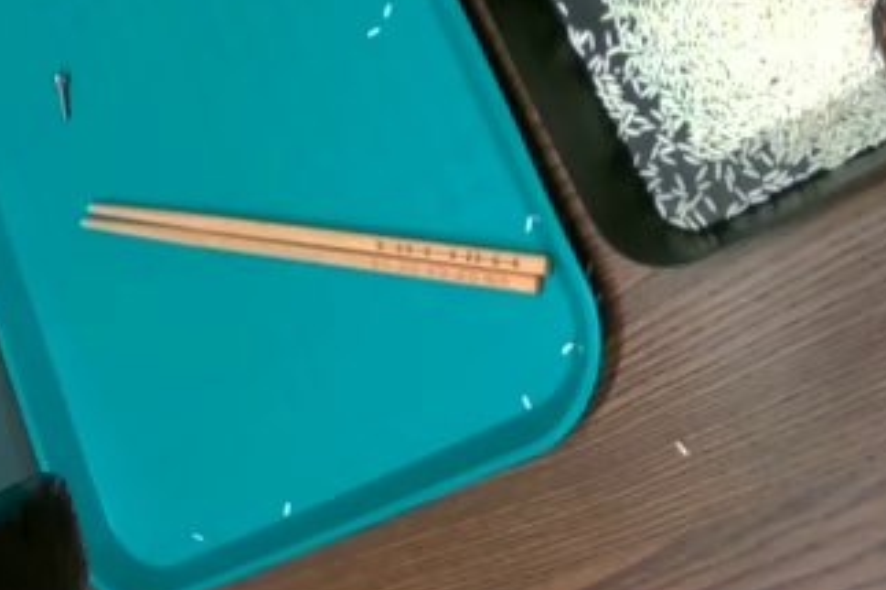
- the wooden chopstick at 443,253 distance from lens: 14 inches
